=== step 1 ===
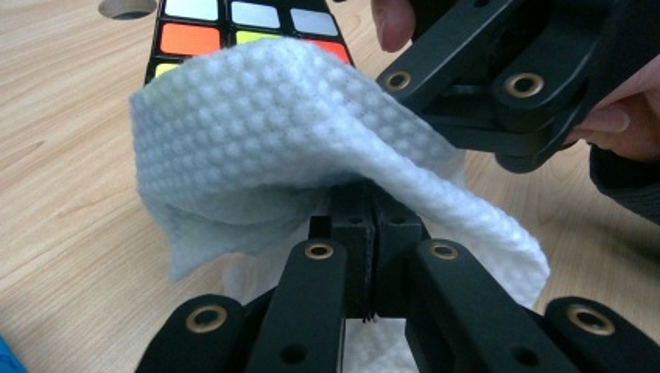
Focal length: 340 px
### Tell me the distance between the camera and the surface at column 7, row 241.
17 cm

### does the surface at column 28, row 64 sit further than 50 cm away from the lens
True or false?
False

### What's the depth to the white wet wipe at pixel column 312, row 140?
8 cm

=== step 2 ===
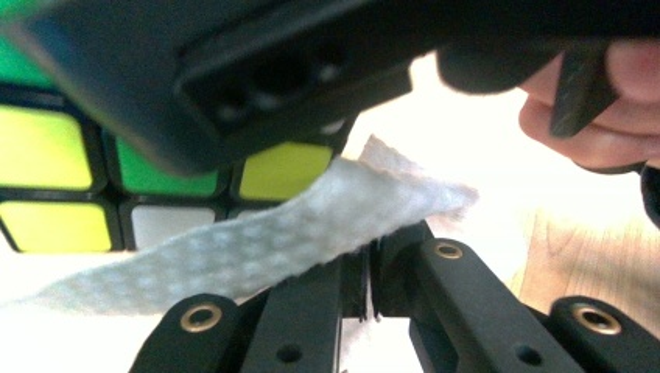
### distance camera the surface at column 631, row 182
23 cm

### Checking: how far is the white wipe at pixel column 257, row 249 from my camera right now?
8 cm

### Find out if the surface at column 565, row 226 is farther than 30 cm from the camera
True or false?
False

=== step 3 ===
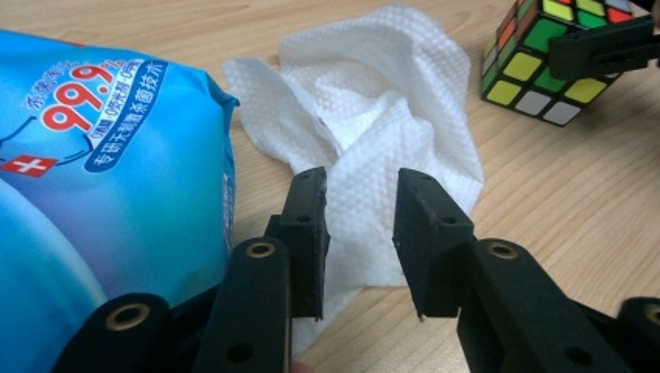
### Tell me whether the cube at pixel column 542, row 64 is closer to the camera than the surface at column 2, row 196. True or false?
False

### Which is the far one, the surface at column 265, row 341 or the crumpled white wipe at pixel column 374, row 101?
The crumpled white wipe at pixel column 374, row 101

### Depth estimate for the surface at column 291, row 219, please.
8 cm

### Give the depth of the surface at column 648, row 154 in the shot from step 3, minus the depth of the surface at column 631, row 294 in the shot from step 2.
3 cm

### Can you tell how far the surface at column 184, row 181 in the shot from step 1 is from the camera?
9 cm

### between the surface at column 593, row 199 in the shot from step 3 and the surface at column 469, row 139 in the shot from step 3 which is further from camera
The surface at column 593, row 199 in the shot from step 3

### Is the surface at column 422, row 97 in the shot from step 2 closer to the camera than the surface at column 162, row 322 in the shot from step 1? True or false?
False

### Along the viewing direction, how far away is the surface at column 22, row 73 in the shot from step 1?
25 cm

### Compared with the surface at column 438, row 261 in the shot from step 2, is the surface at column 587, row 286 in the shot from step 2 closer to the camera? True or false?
False

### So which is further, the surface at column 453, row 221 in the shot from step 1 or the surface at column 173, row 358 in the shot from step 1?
The surface at column 453, row 221 in the shot from step 1

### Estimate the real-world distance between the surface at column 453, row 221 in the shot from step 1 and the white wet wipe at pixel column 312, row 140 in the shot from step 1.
4 cm

